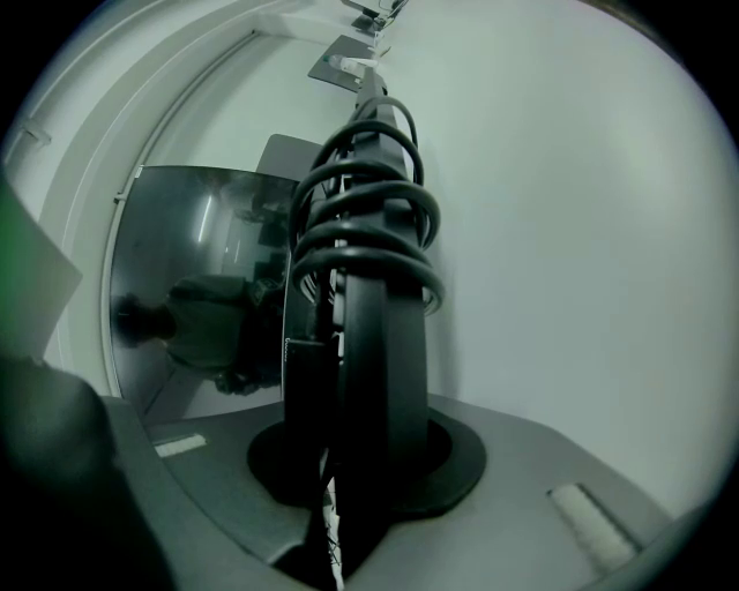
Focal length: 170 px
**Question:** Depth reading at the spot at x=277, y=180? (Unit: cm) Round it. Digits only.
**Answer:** 26

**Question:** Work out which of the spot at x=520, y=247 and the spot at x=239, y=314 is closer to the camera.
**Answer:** spot at x=520, y=247

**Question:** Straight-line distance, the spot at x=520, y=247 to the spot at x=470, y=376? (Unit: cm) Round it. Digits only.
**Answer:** 9

